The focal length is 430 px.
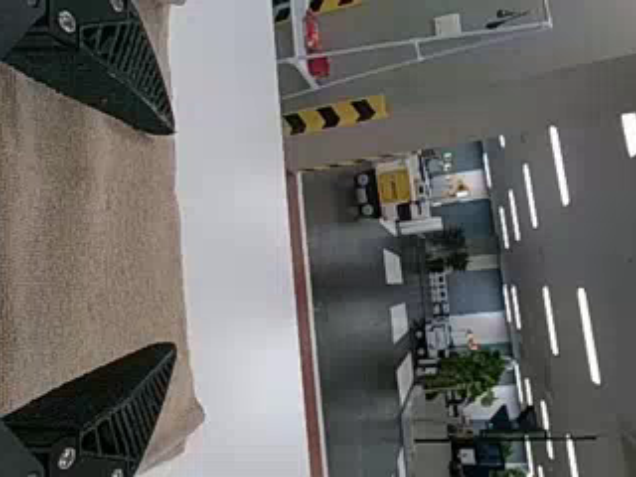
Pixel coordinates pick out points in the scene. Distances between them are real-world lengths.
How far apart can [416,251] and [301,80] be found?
810.9cm

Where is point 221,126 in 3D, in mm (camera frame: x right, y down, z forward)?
(-108, -127, 495)

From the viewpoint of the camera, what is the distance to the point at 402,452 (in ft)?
19.674

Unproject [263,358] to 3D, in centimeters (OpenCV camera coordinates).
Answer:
(-6.4, 14.3, 52.0)

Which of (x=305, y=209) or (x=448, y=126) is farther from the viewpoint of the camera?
(x=305, y=209)

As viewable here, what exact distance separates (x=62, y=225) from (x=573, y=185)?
6.276 meters

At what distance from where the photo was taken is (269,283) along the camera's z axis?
56.1 cm

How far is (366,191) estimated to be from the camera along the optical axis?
540.4 cm

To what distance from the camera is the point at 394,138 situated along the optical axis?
2592 mm

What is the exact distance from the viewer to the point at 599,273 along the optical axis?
4887 mm

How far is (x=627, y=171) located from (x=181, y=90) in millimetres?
4528

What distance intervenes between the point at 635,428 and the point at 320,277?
379.9cm

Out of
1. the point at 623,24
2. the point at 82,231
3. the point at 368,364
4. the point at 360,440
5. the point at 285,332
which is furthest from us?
the point at 368,364

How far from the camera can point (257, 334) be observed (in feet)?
1.684

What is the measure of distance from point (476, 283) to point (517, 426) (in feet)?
13.378

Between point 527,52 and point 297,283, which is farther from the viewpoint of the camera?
point 297,283

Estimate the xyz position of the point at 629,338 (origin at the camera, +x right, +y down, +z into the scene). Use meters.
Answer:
(3.209, 1.037, 4.230)

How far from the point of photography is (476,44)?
2024mm

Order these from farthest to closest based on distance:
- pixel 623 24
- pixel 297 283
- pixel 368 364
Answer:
pixel 368 364, pixel 297 283, pixel 623 24

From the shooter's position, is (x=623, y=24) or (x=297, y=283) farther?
(x=297, y=283)

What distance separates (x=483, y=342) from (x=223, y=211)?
9.890 meters

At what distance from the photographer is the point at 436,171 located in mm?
8460

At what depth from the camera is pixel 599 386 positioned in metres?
5.389
